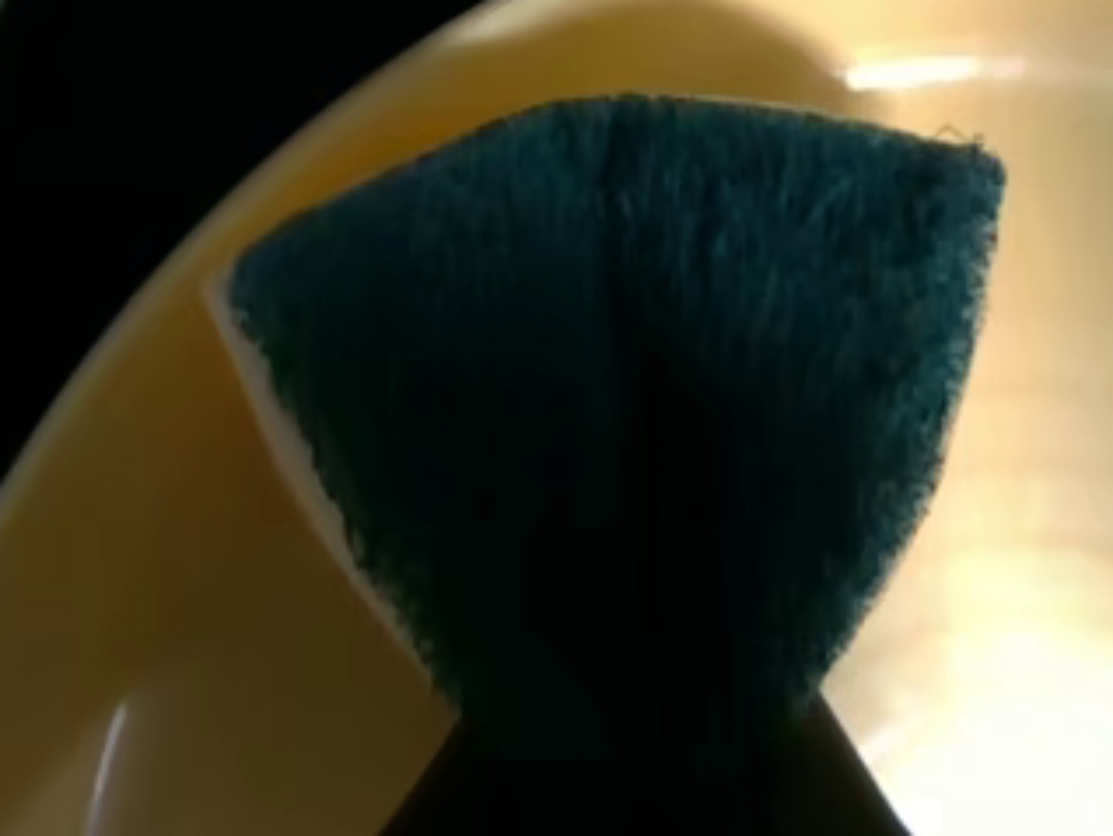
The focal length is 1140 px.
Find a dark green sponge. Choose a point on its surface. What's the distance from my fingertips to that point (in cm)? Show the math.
Where the fingertips would meet: at (630, 660), depth ≈ 9.5 cm
Dark green sponge: at (614, 330), depth ≈ 7.8 cm
Forward = object depth - fingertip depth = 7.8 - 9.5 = -1.7 cm
Right of the fingertips ≈ -0.1 cm
Down from the fingertips ≈ -2.9 cm
Distance = √(forward² + right² + down²) = √((-1.7)² + (-0.1)² + (-2.9)²) = 3.4 cm
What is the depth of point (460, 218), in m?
0.080
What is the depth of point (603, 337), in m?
0.077
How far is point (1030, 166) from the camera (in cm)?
10.4
